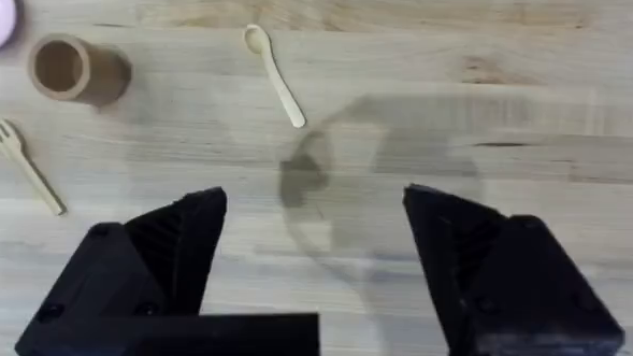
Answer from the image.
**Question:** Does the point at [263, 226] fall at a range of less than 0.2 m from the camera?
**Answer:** no

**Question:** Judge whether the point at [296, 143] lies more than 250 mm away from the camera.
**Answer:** yes

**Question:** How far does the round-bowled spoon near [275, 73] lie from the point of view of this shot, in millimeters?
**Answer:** roughly 385 mm

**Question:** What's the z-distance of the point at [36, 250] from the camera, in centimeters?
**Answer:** roughly 41.5 cm

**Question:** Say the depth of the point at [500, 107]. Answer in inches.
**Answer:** roughly 15.2 in

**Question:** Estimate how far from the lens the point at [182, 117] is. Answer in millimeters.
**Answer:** roughly 395 mm

